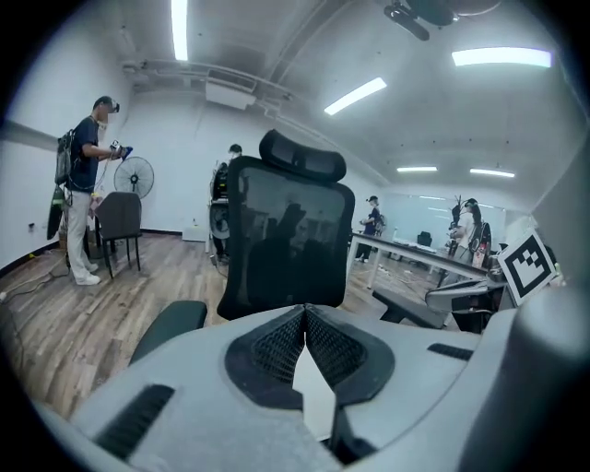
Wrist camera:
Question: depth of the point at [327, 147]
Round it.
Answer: Roughly 320 cm

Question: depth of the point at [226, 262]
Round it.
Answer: Roughly 176 cm

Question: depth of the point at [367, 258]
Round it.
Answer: Roughly 301 cm

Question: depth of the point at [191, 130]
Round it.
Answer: Roughly 195 cm

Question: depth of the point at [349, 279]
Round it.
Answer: Roughly 195 cm

